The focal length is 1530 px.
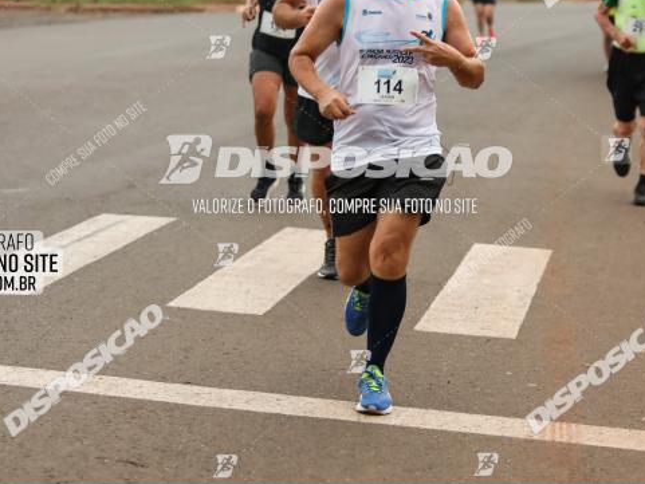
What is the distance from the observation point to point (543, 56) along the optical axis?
25401 mm

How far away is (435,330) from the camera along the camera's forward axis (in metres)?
7.70

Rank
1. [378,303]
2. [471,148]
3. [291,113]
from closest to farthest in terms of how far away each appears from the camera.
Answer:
[378,303]
[291,113]
[471,148]

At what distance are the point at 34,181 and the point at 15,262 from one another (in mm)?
2773

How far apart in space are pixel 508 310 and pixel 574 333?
521mm

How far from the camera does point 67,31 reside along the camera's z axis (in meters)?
25.4

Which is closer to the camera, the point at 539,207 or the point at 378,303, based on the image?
the point at 378,303

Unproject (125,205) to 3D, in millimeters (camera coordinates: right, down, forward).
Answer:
(-1400, -258, 10886)

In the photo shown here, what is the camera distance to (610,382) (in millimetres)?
6891

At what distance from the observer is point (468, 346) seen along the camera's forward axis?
739cm

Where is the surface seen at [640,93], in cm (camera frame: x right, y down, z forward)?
(246, -115, 1176)

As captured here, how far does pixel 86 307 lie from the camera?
25.9 ft

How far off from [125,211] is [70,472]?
5367 millimetres

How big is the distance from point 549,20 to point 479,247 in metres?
28.7

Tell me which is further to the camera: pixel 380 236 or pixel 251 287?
pixel 251 287

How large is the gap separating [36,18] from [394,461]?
2441cm

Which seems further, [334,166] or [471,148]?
[471,148]

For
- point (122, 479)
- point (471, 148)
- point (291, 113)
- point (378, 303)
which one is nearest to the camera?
point (122, 479)

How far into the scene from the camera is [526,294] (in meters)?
8.59

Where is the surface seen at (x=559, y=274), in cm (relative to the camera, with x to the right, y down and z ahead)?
(143, 19, 920)

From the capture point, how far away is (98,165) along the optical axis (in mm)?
12507

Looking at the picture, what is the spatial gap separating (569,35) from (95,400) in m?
26.3

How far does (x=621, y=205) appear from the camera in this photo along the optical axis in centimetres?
1174
